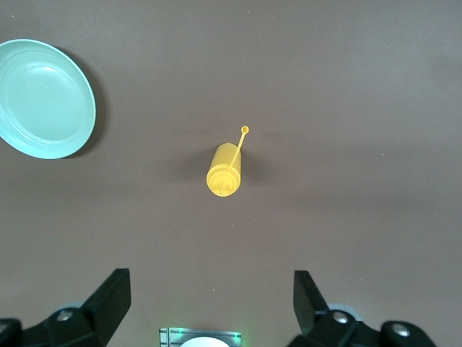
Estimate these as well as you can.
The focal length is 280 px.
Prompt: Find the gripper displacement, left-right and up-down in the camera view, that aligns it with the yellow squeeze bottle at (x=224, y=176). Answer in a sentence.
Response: Jog 0.1 cm to the right and 3.4 cm up.

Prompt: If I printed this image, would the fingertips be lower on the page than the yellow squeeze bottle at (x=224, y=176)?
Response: Yes.

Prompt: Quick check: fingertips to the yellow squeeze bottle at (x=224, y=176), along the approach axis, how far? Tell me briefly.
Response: 20.6 cm from the fingertips.

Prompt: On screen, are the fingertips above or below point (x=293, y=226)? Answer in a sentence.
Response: In the photo, the fingertips are below point (x=293, y=226).

